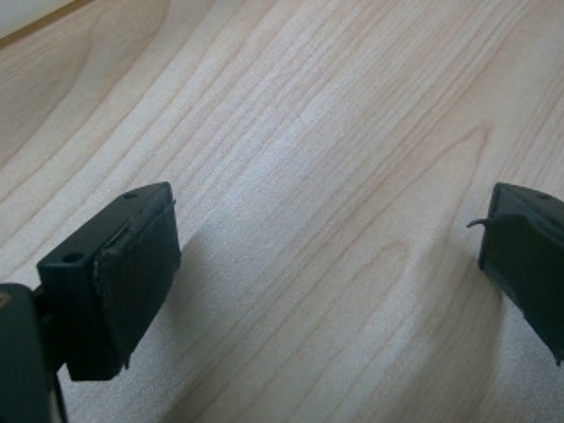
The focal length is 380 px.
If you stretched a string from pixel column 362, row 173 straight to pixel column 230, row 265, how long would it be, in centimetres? about 4.6 cm
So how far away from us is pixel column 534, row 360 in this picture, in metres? about 0.087 m
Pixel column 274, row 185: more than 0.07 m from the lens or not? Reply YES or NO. YES
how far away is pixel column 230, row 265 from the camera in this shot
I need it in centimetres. about 10.1 cm
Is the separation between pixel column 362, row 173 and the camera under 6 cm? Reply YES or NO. NO
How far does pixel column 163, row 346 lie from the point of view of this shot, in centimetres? about 9.4 cm
